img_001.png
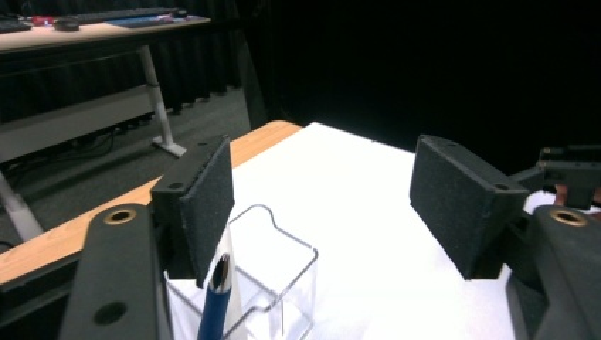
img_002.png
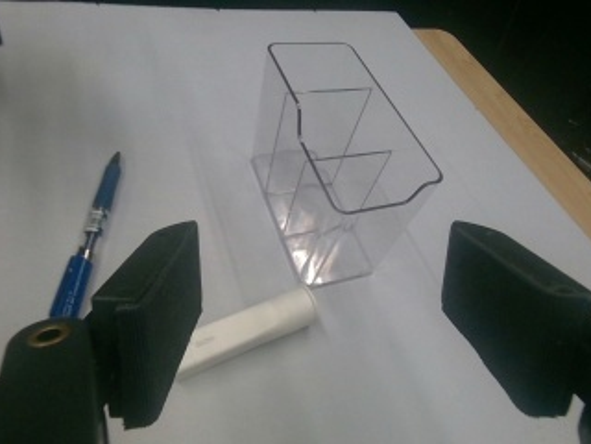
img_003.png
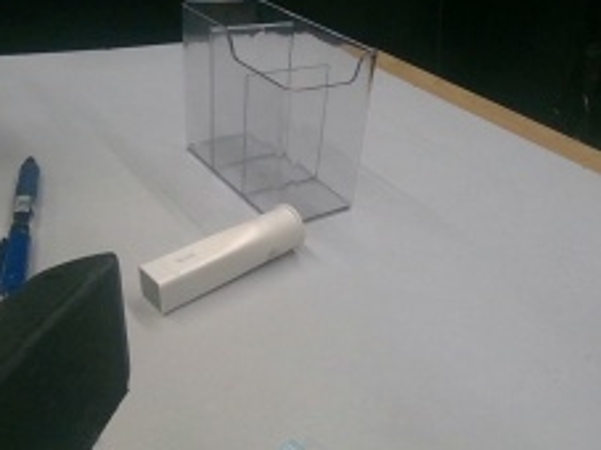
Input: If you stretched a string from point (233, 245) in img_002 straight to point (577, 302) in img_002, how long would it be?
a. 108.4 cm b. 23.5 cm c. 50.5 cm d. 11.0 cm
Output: b.
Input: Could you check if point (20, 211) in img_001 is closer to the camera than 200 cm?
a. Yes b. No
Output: a.
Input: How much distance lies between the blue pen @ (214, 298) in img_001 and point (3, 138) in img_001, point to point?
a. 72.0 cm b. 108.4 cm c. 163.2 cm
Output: c.
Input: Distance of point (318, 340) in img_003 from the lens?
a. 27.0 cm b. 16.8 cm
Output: a.
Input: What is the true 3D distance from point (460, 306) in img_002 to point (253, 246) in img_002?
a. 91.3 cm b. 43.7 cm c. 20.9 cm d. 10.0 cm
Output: c.
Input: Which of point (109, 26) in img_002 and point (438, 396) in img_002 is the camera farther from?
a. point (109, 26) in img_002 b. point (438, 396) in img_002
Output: a.
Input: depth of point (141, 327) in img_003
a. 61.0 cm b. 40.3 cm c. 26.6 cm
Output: c.
